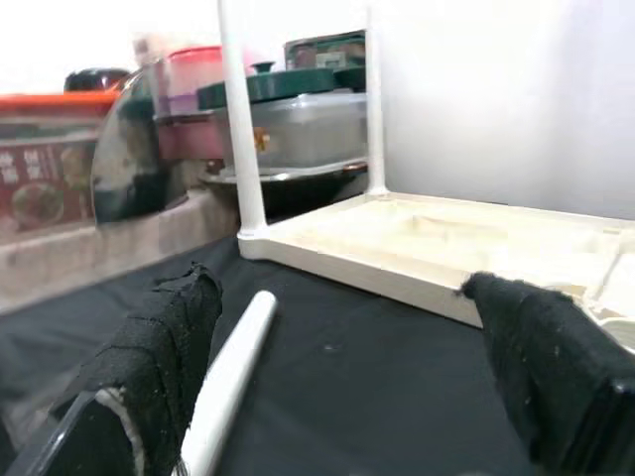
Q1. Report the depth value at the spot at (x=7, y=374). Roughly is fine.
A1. Around 38 cm

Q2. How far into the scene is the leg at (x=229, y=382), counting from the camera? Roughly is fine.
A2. Around 32 cm

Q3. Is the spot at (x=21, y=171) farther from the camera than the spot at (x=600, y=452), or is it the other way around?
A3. The spot at (x=21, y=171)

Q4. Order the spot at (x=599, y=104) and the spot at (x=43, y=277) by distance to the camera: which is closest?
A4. The spot at (x=599, y=104)

